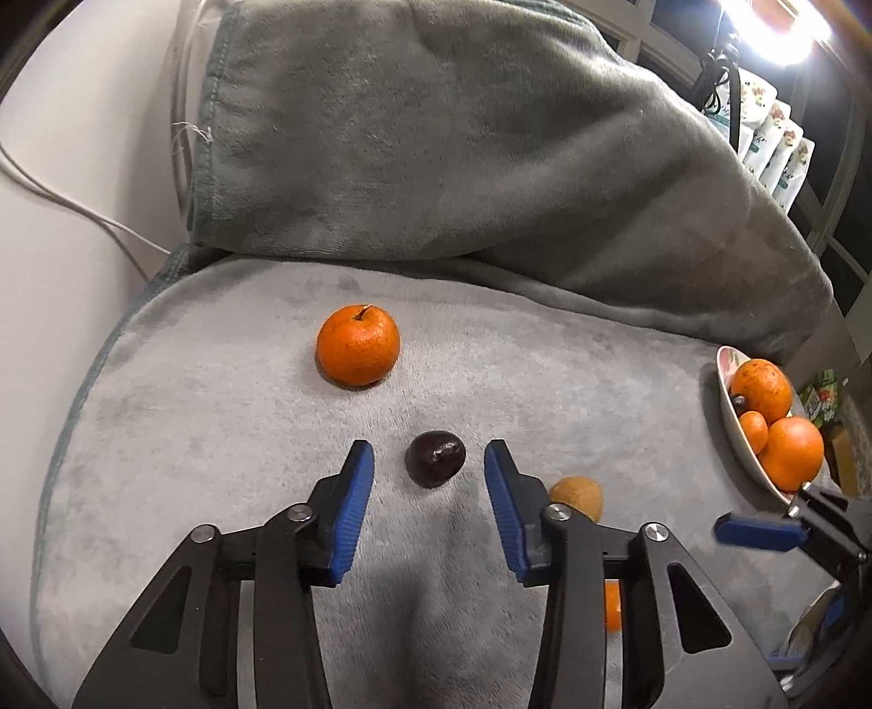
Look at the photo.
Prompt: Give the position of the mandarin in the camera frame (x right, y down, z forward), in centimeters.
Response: (-3.2, -0.8, 14.7)

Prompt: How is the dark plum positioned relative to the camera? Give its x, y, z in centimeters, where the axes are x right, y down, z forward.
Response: (0.2, 3.9, 13.1)

